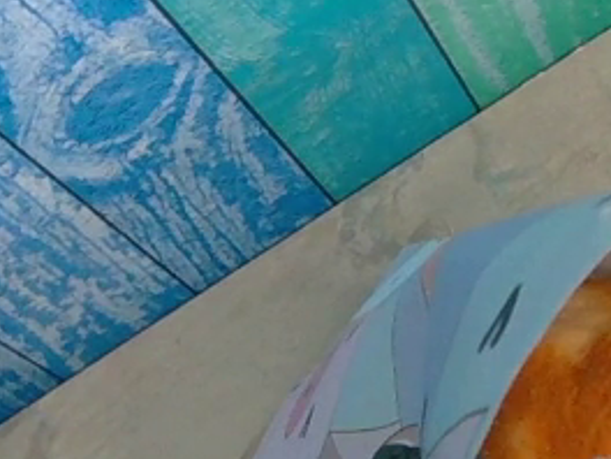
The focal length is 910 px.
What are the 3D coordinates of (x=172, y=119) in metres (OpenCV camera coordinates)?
(-0.063, -0.054, 0.447)

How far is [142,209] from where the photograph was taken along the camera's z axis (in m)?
0.480

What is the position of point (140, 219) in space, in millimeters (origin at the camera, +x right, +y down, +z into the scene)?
(-84, -6, 484)

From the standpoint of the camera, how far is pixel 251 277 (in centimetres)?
48.9

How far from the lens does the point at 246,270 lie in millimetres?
493

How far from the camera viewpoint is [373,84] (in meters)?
0.459

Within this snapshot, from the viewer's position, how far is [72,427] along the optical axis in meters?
0.500

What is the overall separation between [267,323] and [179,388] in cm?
5.6

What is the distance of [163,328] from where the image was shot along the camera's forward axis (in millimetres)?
503

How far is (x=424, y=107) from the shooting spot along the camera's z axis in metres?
0.476

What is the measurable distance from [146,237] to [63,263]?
0.144 ft

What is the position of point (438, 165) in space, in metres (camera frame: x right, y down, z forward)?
(0.069, -0.033, 0.459)

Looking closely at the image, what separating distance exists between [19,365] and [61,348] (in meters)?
0.025

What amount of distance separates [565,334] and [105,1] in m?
0.292

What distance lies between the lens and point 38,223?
471 millimetres

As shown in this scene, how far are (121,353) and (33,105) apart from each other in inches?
5.97

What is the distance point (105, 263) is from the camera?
49.8cm
